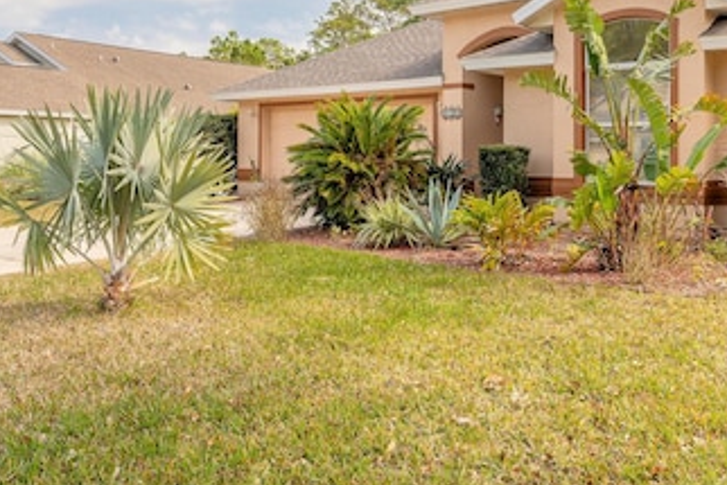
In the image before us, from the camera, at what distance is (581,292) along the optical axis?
8.08m

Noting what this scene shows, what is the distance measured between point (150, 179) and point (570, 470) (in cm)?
464

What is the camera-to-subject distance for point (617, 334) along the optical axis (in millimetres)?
6367

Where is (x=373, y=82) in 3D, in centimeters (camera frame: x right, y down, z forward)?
(28, -448, 1840)

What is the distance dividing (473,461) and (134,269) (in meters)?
4.85

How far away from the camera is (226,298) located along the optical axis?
26.4ft

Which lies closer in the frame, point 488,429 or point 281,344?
point 488,429

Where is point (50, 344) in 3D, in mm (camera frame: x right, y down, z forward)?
(-2861, 893, 6452)

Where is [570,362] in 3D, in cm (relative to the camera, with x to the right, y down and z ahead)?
(167, 93, 564)

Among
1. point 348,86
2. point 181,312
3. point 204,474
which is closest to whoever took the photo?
point 204,474

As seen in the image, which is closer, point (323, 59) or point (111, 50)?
point (323, 59)

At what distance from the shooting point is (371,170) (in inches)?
489

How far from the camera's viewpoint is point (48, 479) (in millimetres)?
3930

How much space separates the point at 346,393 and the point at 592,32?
20.9 ft

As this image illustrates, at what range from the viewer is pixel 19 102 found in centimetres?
2697

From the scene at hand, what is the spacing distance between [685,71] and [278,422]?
10.7 metres

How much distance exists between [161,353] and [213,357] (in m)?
0.52

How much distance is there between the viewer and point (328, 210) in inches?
503

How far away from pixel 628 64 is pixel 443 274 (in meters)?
6.34

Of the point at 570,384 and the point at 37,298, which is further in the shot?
the point at 37,298

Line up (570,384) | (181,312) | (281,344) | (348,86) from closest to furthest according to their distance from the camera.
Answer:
1. (570,384)
2. (281,344)
3. (181,312)
4. (348,86)

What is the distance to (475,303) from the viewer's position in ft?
24.9

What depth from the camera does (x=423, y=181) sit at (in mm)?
12905
